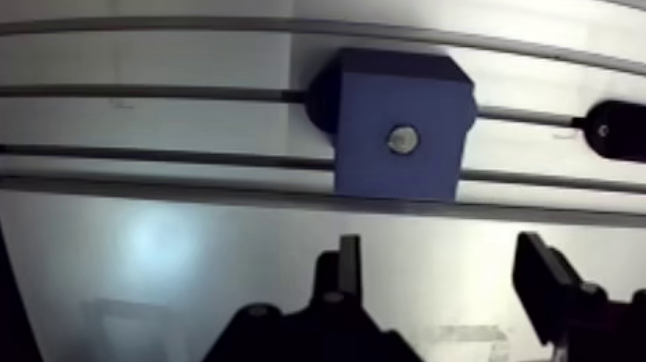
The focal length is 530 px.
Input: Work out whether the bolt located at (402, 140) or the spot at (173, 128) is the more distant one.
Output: I think the spot at (173, 128).
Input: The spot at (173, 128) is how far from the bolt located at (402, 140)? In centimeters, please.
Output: I'd say 17.1 cm.
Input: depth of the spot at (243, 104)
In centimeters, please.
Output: It's about 36.7 cm away.
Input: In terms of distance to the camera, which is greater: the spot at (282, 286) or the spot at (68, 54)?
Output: Farther: the spot at (282, 286)
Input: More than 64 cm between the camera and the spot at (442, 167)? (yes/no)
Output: No
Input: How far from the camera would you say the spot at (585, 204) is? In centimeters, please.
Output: 39.8 cm, roughly.
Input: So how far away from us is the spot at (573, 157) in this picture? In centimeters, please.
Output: Looks like 37.9 cm.
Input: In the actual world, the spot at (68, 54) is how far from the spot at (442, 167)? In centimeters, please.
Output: Straight line: 27.4 cm.
